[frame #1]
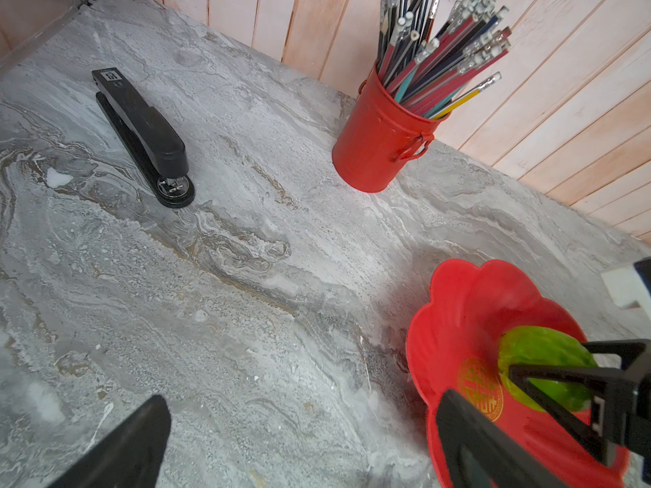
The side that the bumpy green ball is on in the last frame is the right.
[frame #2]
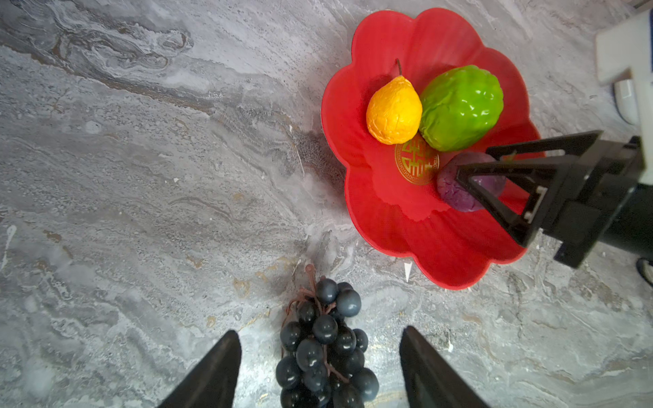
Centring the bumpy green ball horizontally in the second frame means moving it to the left.
